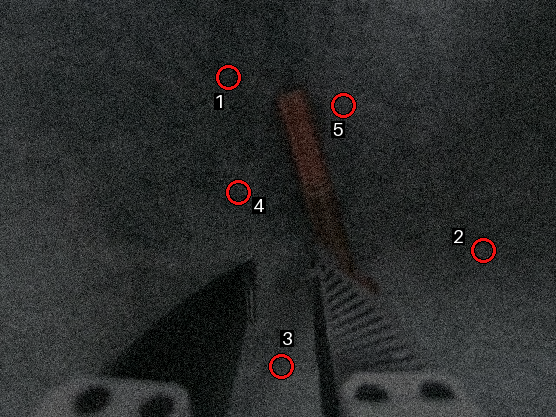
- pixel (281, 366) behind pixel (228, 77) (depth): 50 millimetres
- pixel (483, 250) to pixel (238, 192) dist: 90 millimetres
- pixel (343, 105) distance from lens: 124 millimetres
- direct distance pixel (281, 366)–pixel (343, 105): 115 millimetres
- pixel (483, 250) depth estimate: 141 millimetres
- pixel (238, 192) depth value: 139 millimetres
